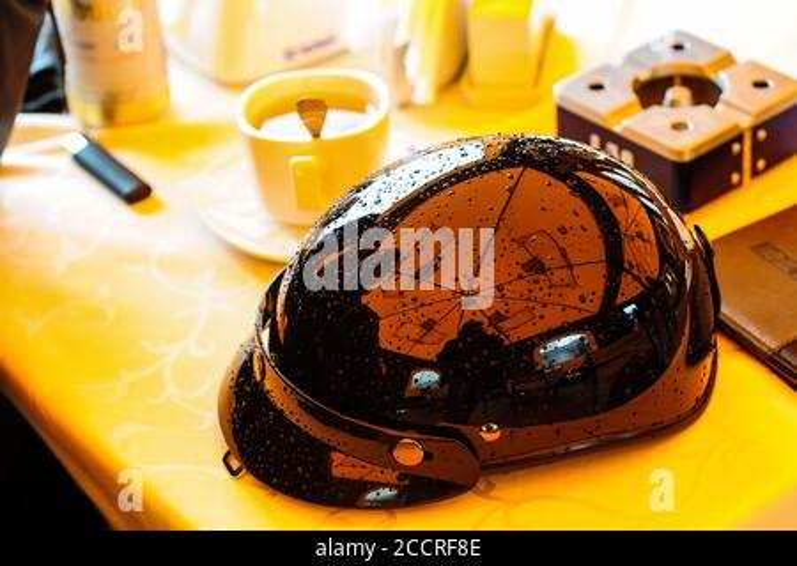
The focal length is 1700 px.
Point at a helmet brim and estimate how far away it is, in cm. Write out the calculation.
Location: (309, 453)
Edges: (220, 404), (452, 496)
Size in the image = sqrt((452 - 220)^2 + (496 - 404)^2) = 250 px
Physical size ≈ 13.4 cm
Distance from the camera = focal length * physical size / size in the image = 1700 * 13.4 / 250 = 91.1 cm
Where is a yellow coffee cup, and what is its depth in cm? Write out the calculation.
Location: (309, 156)
Edges: (263, 200), (367, 73)
Size in the image = sqrt((367 - 263)^2 + (200 - 73)^2) = 164 px
Physical size ≈ 10.4 cm
Distance from the camera = focal length * physical size / size in the image = 1700 * 10.4 / 164 = 107.8 cm
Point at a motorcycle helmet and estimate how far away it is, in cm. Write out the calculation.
Location: (475, 331)
Edges: (220, 416), (705, 243)
Size in the image = sqrt((705 - 220)^2 + (416 - 243)^2) = 515 px
Physical size ≈ 26.9 cm
Distance from the camera = focal length * physical size / size in the image = 1700 * 26.9 / 515 = 88.8 cm
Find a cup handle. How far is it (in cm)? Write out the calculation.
Location: (307, 183)
Edges: (303, 156), (312, 209)
Size in the image = sqrt((312 - 303)^2 + (209 - 156)^2) = 54 px
Physical size ≈ 3.3 cm
Distance from the camera = focal length * physical size / size in the image = 1700 * 3.3 / 54 = 103.9 cm
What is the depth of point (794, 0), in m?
1.22
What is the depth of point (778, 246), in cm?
103.2
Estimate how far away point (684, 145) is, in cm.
104.7
